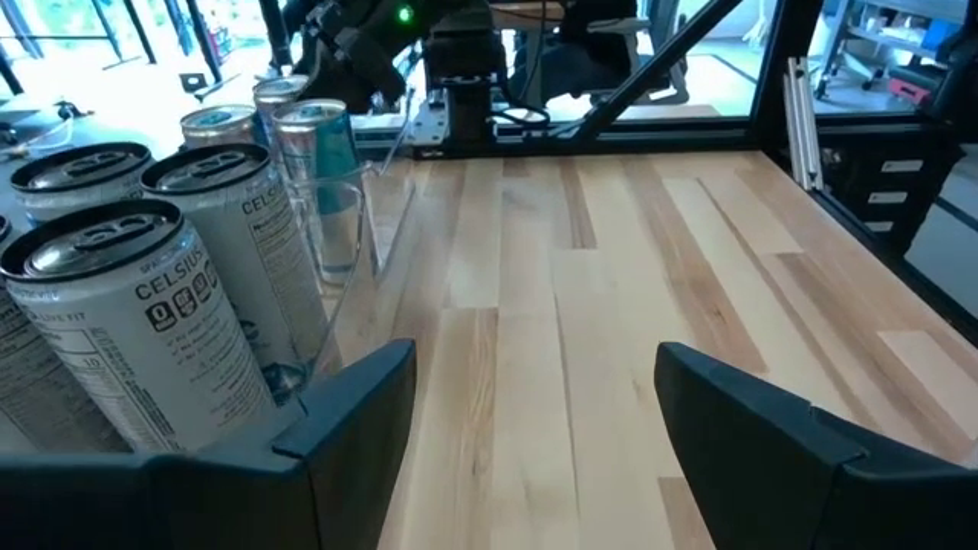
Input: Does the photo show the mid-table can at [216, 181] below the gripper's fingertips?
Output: No.
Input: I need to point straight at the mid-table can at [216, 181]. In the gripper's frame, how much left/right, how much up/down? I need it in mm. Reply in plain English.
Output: In the gripper frame, pointing the fingers straight at the mid-table can at [216, 181] calls for a shift of 130 mm left and 23 mm up.
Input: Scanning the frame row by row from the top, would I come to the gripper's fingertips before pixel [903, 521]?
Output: Yes.
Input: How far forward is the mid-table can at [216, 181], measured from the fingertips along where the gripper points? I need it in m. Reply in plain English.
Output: Along the gripper's pointing direction, the mid-table can at [216, 181] lies ahead of the fingertips by 0.12 m.
